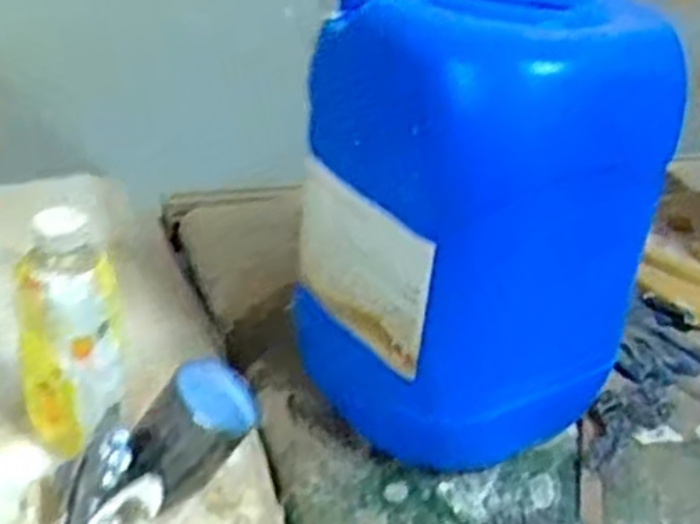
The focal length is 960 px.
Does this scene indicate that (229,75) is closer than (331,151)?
No

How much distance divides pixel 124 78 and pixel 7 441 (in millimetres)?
1152

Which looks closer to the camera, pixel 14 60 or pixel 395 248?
pixel 395 248

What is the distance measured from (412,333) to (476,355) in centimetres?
8.8

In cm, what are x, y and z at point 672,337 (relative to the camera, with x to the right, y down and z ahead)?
(38.5, 9.0, 111.8)

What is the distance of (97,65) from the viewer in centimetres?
191.4

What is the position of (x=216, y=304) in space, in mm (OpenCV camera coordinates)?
(-169, 54, 1241)

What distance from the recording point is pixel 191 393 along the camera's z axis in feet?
2.594

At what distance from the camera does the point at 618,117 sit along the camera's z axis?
82.0 centimetres

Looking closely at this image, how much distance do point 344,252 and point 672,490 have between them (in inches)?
15.69

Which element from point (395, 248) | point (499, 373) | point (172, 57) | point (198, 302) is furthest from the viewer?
point (172, 57)

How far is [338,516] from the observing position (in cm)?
85.9

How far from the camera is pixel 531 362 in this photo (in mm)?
911

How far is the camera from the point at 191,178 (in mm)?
1977

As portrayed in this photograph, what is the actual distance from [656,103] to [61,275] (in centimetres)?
51.9

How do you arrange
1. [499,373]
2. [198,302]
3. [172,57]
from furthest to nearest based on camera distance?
1. [172,57]
2. [198,302]
3. [499,373]

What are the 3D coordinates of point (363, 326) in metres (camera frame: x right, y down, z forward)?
(0.013, 0.058, 0.856)

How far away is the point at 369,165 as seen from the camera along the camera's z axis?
81.2cm

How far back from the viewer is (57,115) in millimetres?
1938

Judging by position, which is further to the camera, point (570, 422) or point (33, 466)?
point (570, 422)

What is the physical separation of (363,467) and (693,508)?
1.038ft

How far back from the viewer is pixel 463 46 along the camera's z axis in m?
0.729

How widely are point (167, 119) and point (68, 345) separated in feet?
3.910
